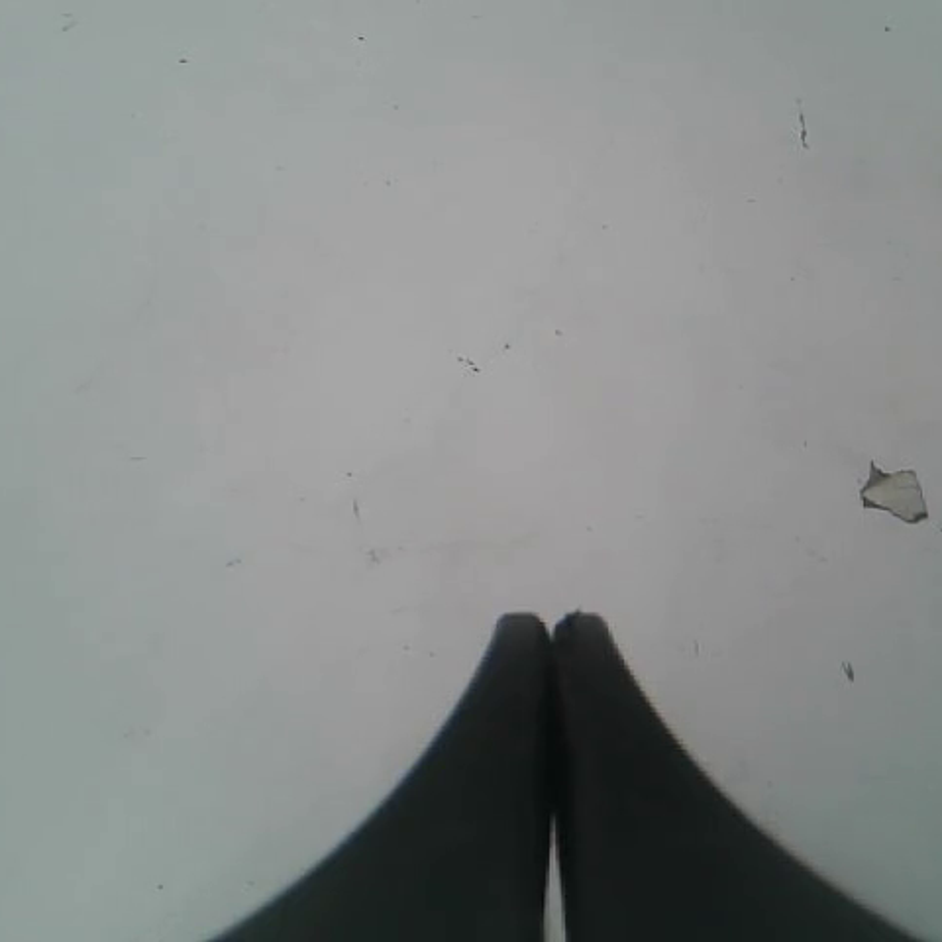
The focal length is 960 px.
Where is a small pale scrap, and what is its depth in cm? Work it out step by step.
Pixel: (895, 491)
Opposite edges: (867, 481), (922, 501)
Span in the image = sqrt((922 - 867)^2 + (501 - 481)^2) = 59 px
Physical span ≈ 1.7 cm
Distance = focal length * physical span / span in the image = 960 * 1.7 / 59 = 27.7 cm
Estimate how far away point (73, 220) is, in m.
0.328
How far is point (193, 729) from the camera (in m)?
0.216
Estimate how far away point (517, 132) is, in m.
0.403
